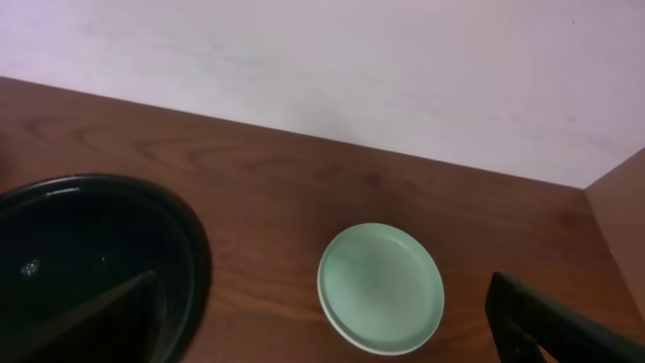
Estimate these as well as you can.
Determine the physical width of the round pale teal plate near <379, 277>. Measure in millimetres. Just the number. 188
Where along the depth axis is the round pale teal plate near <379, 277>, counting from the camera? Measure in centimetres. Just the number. 49.5
